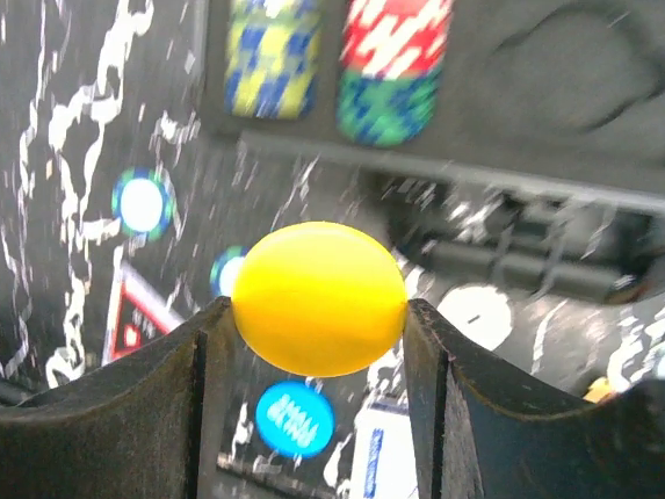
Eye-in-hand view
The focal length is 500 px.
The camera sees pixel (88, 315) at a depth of 33.7 centimetres.
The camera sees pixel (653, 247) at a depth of 21.5 centimetres.
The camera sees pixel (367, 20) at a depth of 19.5 centimetres.
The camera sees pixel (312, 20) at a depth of 20.7 centimetres.
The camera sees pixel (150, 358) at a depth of 9.7 centimetres.
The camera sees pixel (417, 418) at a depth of 12.3 centimetres.
